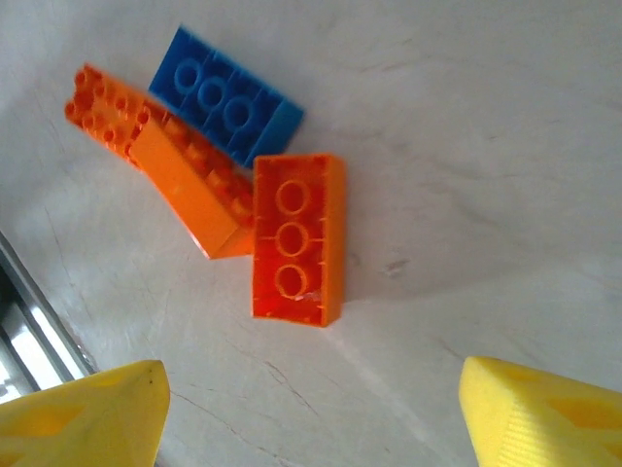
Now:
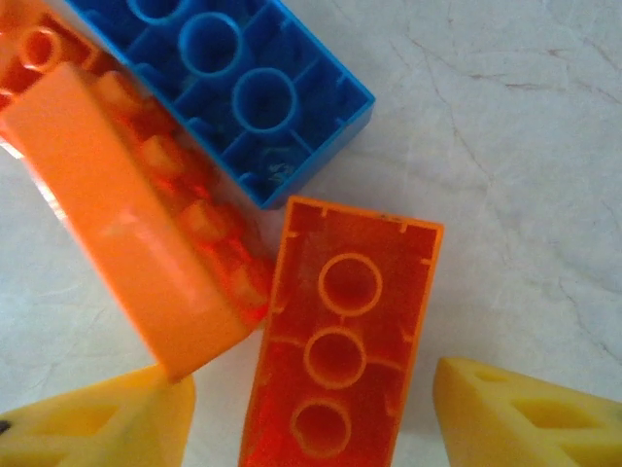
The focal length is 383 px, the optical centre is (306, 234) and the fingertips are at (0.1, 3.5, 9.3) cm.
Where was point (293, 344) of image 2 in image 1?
[273, 239]
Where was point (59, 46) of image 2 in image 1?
[150, 114]
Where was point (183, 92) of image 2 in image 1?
[206, 120]
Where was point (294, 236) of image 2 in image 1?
[261, 177]
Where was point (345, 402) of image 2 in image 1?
[299, 263]
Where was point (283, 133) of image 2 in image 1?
[251, 126]
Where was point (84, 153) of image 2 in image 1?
[162, 158]
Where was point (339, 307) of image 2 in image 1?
[289, 211]
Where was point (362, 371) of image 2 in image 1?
[306, 245]
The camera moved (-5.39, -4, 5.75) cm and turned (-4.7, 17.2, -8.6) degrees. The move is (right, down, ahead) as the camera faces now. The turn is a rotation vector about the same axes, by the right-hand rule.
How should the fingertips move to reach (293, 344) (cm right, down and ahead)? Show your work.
In image 1: (273, 239)
Lens distortion: small
Without the rotation = (273, 239) rotated by (4.7, -17.2, 8.6) degrees = (152, 192)
Disparity in y = 192 - 344 = -152 px
Pixels from centre = 192 - 234 = -42 px
Depth = (focal length * move down - pixels from centre * move ahead) / disparity = (383 * (-4) - (-42) * 5.75) / (-152) = (-1532 - (-241.5)) / (-152) = -1290.5 / (-152) = 8.5 cm
Right of the camera = (x - centre x) * depth / focal length = (293 - 306) * 8.5 / 383 = -0.3 cm
Down from the camera = (y - centre y) * depth / focal length = (344 - 234) * 8.5 / 383 = 2.4 cm
From the fingertips = (right, down, depth) - fingertips = (-0.3, 2.4, 8.5) - (0.1, 3.5, 9.3) = (-0.4, -1.1, -0.8) cm
Between the fingers? maybe
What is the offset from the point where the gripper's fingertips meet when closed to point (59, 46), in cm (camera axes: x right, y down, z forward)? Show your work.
In image 1: (150, 114)
Lens distortion: small
Without the rotation = (150, 114) rotated by (4.7, -17.2, 8.6) degrees = (12, 14)
Disparity in x = 12 - 59 = -47 px
Pixels from centre = 12 - 306 = -294 px
Depth = (focal length * move right - pixels from centre * move ahead) / disparity = (383 * (-5.39) - (-294) * 5.75) / (-47) = (-2064.37 - (-1690.5)) / (-47) = -373.87 / (-47) = 8.0 cm
Right of the camera = (x - centre x) * depth / focal length = (59 - 306) * 8.0 / 383 = -5.2 cm
Down from the camera = (y - centre y) * depth / focal length = (46 - 234) * 8.0 / 383 = -3.9 cm
From the fingertips = (right, down, depth) - fingertips = (-5.2, -3.9, 8.0) - (0.1, 3.5, 9.3) = (-5.3, -7.4, -1.3) cm
Between the fingers? no
